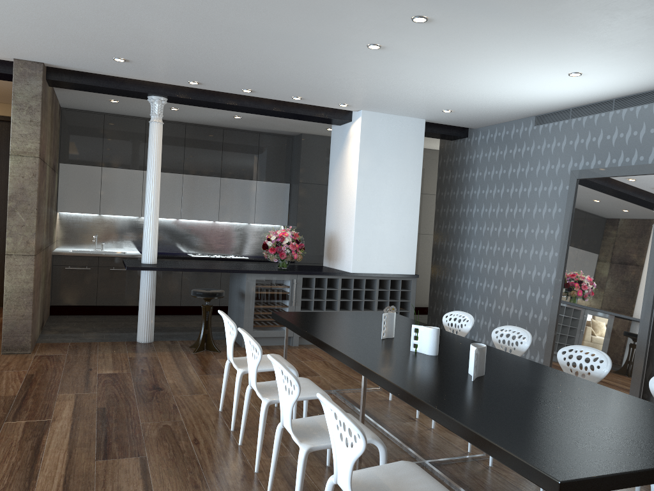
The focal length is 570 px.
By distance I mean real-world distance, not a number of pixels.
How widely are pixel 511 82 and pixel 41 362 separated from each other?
5318 millimetres

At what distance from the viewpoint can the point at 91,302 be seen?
8.20m

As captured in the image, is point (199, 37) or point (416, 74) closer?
point (199, 37)

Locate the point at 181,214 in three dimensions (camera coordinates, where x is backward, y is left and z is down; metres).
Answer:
(-9.00, 2.31, -0.49)

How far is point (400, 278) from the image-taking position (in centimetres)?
753

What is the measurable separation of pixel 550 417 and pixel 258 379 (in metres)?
3.41

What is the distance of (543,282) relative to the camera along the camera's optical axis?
660 cm

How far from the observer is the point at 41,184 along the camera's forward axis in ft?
20.0

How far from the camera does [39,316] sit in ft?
21.8

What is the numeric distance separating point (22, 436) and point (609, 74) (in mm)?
5422

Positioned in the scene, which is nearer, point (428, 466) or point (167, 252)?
point (428, 466)

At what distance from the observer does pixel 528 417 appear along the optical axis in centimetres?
252

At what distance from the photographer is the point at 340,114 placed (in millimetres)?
7338

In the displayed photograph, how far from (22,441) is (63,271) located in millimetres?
4774

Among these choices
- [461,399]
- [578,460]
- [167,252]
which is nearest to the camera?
[578,460]

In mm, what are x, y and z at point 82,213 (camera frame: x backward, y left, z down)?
(-8464, 3660, -482)

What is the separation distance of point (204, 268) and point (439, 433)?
3.37 m

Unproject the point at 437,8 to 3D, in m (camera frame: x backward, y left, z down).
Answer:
(-3.74, -0.73, -1.56)

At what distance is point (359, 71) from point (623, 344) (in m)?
3.60

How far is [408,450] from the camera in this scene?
12.8 ft

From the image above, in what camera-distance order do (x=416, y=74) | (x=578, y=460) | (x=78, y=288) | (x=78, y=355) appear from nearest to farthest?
(x=578, y=460) < (x=416, y=74) < (x=78, y=355) < (x=78, y=288)

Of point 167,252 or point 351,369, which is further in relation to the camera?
point 167,252

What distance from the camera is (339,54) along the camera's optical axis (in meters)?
4.88
